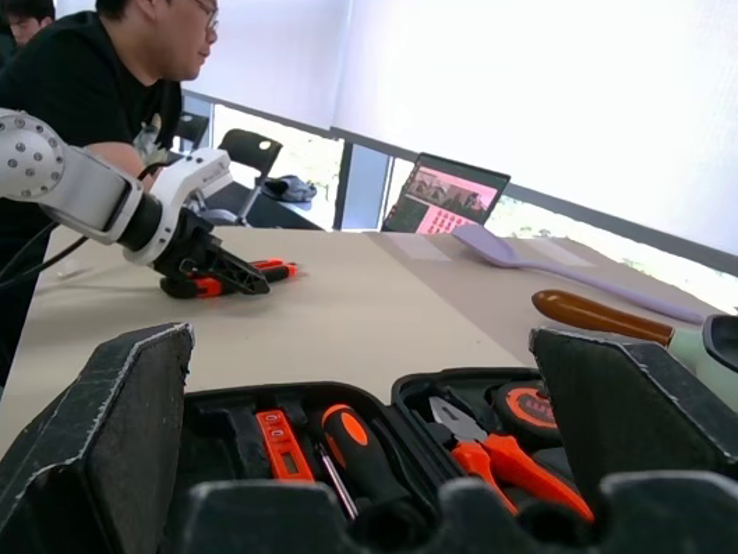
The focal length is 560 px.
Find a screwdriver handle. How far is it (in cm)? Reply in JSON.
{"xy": [356, 450], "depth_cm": 29.3}
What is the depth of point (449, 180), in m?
1.125
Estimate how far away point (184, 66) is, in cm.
94.8
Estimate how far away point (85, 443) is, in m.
0.059
